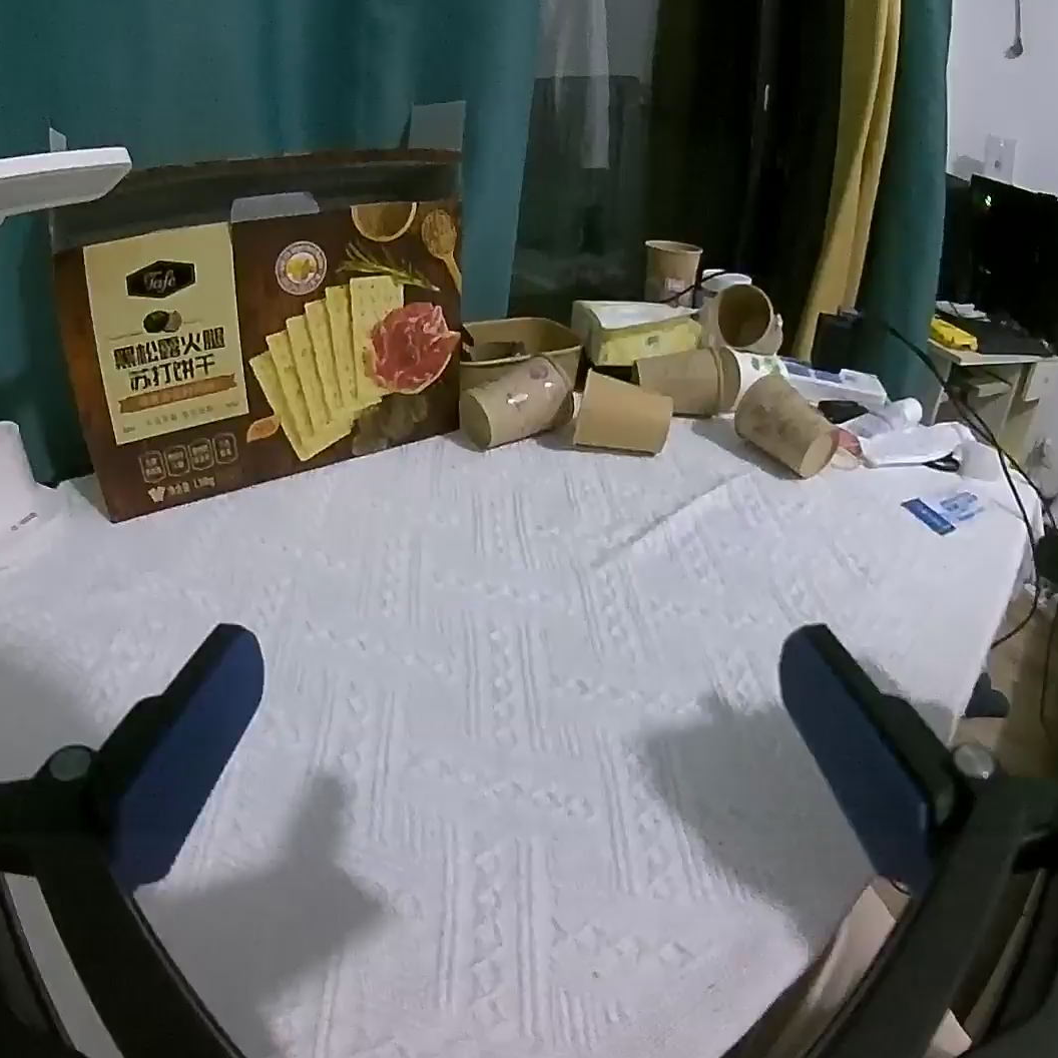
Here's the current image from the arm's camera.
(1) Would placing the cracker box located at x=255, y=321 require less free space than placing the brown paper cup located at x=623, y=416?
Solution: no
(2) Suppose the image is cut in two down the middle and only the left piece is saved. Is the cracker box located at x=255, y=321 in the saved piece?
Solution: yes
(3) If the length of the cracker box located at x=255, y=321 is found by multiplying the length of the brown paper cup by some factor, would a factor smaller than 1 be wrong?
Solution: yes
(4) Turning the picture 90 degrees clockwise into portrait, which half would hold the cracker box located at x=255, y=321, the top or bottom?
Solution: top
